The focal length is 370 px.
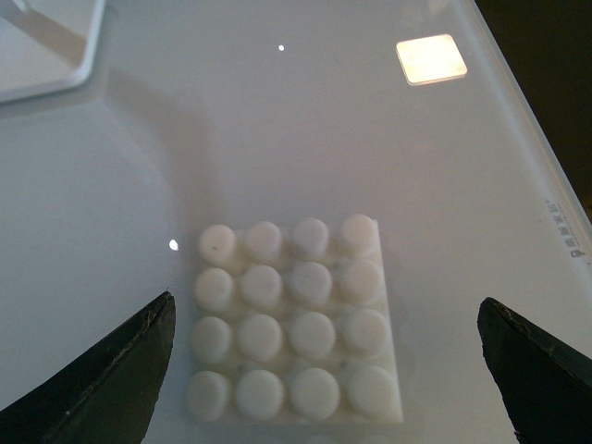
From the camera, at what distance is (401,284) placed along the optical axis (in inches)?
8.80

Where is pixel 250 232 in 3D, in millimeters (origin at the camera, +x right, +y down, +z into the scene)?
(-31, 4, 250)

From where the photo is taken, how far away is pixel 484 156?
0.261 m

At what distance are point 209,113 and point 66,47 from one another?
7.51 inches

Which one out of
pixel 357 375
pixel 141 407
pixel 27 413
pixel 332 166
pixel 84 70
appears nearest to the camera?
pixel 27 413

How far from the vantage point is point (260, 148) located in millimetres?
288

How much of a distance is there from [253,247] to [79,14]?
0.355m

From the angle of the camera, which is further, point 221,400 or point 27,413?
point 221,400

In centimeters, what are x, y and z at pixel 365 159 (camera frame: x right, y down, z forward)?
(5.1, -4.9, 26.9)

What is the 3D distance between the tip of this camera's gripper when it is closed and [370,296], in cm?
11.8

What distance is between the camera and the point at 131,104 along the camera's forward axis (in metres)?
0.334

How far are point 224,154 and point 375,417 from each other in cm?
21.1

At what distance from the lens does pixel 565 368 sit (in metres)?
0.072

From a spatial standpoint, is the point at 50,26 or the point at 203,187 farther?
the point at 50,26

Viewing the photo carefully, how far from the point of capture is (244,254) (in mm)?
243

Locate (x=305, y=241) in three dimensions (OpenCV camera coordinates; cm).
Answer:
(0.6, 1.0, 24.0)

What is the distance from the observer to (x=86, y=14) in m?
0.396

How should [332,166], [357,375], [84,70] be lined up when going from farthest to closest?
[84,70], [332,166], [357,375]

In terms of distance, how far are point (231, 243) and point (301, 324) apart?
7.8cm

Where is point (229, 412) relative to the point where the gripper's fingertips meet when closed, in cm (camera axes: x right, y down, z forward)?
(-4.3, 7.6, 9.5)

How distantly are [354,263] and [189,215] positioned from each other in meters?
0.126

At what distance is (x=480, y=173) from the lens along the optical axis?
25.6 cm

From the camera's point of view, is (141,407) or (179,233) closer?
(141,407)

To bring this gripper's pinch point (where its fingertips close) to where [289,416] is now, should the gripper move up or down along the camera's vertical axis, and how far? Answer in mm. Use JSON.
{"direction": "down", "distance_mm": 75}

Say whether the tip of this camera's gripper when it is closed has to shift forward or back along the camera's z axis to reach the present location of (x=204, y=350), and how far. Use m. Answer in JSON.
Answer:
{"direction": "forward", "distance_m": 0.104}

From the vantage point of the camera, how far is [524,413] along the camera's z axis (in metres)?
0.083

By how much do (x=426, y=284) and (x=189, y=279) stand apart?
0.499 feet
